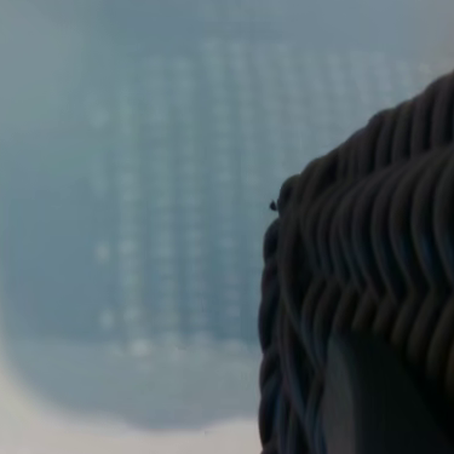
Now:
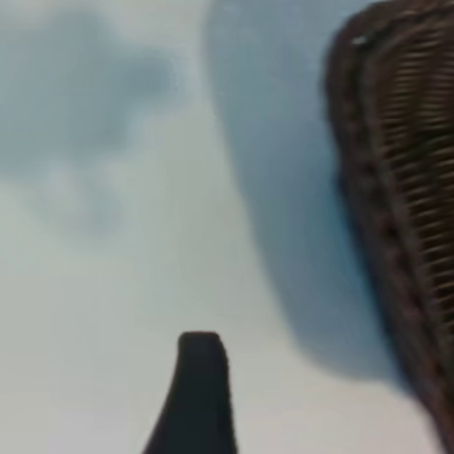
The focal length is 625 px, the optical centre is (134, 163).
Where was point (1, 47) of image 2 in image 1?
out of view
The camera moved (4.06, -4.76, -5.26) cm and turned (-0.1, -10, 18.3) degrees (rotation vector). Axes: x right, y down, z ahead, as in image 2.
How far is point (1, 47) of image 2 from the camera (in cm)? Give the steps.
In image 1: out of view, so can't triangulate
Depth by eye ≈ 27.6 cm
